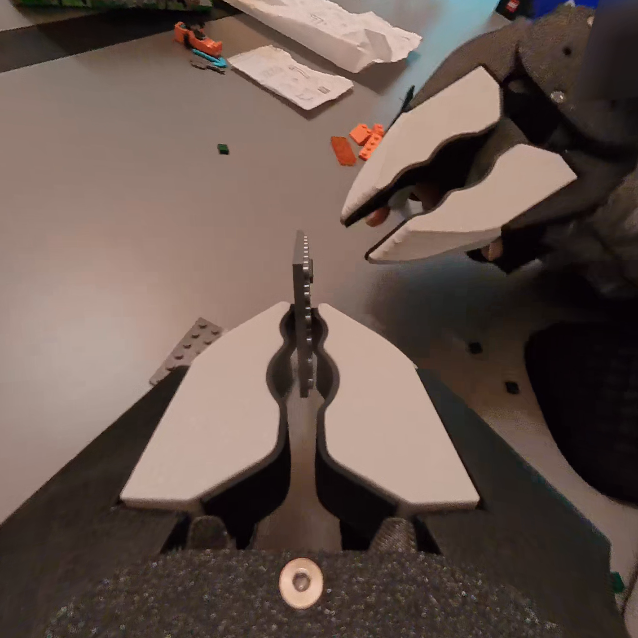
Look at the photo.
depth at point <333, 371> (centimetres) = 9.4
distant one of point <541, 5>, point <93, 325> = point <541, 5>
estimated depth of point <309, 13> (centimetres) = 48.7
